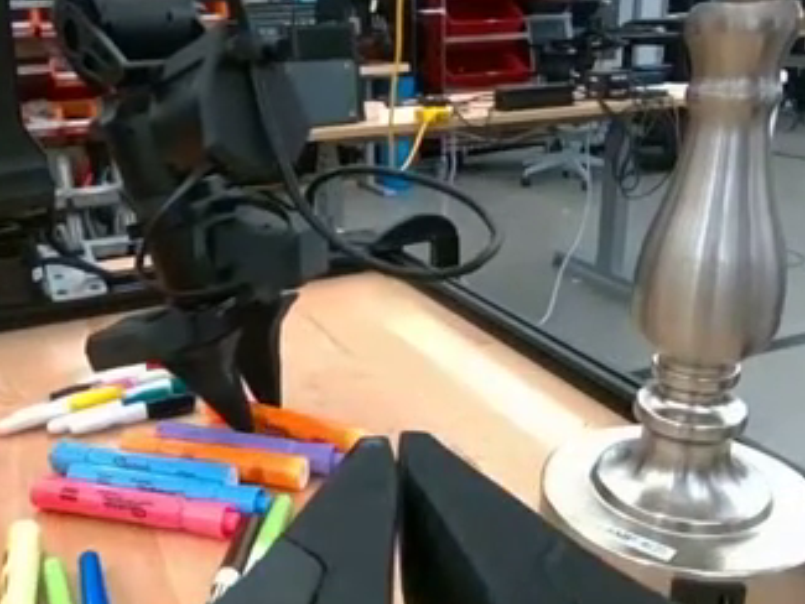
If someone at the camera is told to take the leftmost of the two, which do they pick, the orange marker located at (281, 471) or the yellow marker located at (21, 563)?
A: the yellow marker
B: the orange marker
A: the yellow marker
Splitting the image with a vertical line between the green marker located at (60, 600) and the orange marker located at (281, 471), is the orange marker located at (281, 471) in the left or right part?
A: left
B: right
B: right
Reading the camera's view from left to right, is the gripper reached after the green marker located at (60, 600)?
A: no
B: yes
B: yes
